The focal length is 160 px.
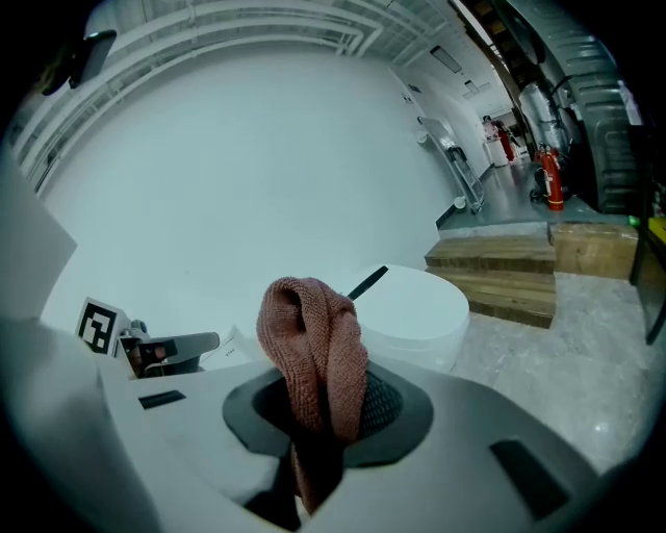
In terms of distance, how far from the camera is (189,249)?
0.624m

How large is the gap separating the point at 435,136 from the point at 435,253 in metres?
1.131

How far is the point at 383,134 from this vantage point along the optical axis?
1.065 m

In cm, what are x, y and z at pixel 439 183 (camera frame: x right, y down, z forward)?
(113.3, -90.3, 137.3)

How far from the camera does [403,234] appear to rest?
1.159 meters

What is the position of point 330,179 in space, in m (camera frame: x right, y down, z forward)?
(-0.019, -0.555, 0.906)

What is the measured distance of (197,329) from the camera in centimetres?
64.5

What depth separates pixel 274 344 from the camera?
0.231ft

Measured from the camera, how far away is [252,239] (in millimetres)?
751

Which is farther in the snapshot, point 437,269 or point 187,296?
point 437,269

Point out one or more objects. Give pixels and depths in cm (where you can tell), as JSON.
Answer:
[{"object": "reddish-brown cloth", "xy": [311, 354]}, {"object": "white toilet", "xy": [411, 313], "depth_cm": 51.2}]

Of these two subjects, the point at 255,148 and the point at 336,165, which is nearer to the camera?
the point at 255,148

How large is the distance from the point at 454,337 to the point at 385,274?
1.447 ft

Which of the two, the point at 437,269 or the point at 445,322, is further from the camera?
the point at 437,269

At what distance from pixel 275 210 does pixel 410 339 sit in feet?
2.776

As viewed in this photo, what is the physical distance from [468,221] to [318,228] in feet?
4.502

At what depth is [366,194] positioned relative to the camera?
1.015 metres

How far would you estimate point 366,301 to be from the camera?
680 mm
